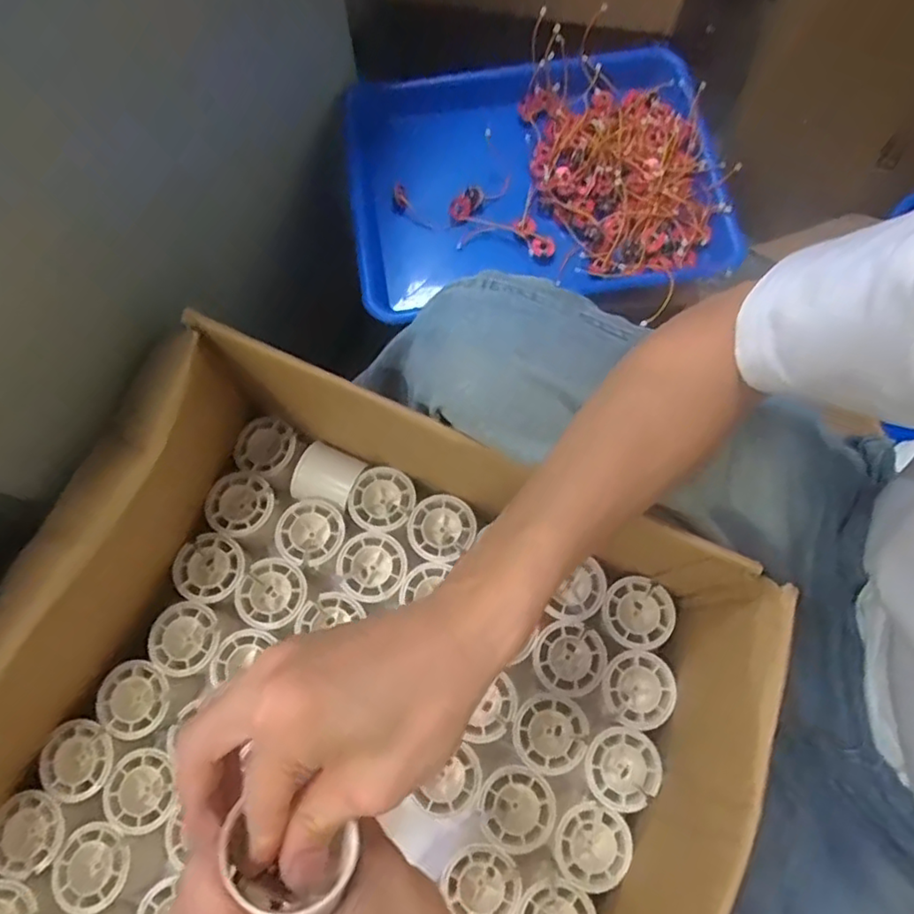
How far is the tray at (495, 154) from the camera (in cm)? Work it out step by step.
Edges: (350, 207), (717, 159)
True span ≈ 35.4 cm
Span in pixels = sqrt((717 - 350)^2 + (207 - 159)^2) = 370 px
Focal length ≈ 620 px
Depth = focal length * true span / span in pixels = 620 * 35.4 / 370 = 59.3 cm
